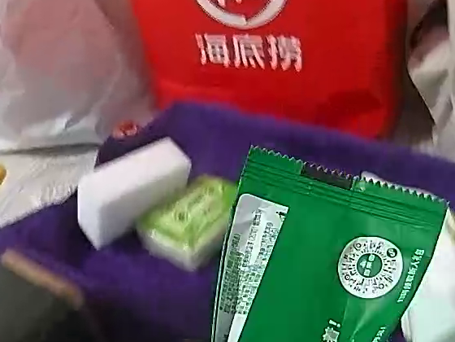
If this photo were flipped left-to-right, would the white foam block seen at <123, 189> be to the right or left of the long green wet-wipe packet seen at <326, 255>? Answer in JSON. Answer: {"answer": "right"}
If the white foam block seen at <123, 189> were exchanged with the long green wet-wipe packet seen at <326, 255>, would the white foam block seen at <123, 189> have to travel leftward in the camera's view? Answer in JSON. Answer: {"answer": "no"}
